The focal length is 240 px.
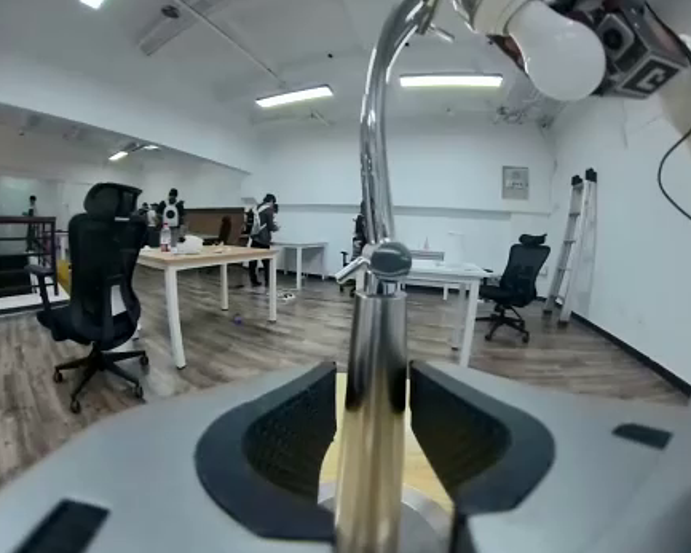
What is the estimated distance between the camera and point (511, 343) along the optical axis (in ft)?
6.70

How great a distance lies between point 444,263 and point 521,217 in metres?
2.81

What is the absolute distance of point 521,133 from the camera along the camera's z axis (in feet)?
9.66

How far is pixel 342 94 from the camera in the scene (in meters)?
3.35

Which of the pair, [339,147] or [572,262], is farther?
[339,147]

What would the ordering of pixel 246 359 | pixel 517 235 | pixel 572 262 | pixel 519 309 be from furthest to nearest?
pixel 517 235 > pixel 519 309 > pixel 572 262 > pixel 246 359

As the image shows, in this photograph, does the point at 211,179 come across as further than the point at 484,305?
Yes

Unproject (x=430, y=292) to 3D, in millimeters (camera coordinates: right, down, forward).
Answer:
(1418, 291, 3929)

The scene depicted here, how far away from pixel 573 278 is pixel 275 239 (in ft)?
16.95

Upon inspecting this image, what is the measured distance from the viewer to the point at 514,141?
3.02m

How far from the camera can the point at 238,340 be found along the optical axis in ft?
6.76

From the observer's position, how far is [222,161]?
13.314 feet

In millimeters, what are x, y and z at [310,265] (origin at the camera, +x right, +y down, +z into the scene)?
(-701, -215, 4816)

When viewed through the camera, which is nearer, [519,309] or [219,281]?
[519,309]

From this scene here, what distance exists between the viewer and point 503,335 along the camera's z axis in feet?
7.28

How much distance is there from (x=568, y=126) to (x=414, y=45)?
2.54 m

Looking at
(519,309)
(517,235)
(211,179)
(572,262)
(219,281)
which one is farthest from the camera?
(211,179)

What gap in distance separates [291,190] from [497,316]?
4.22 metres

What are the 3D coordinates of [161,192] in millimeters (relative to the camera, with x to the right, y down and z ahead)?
(-5114, -2151, 5641)

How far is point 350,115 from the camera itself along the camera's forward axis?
3.91 meters

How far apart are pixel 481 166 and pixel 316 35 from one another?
316.6 centimetres

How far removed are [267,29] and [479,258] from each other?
4.62 meters

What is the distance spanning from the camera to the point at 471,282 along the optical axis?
4.664 feet
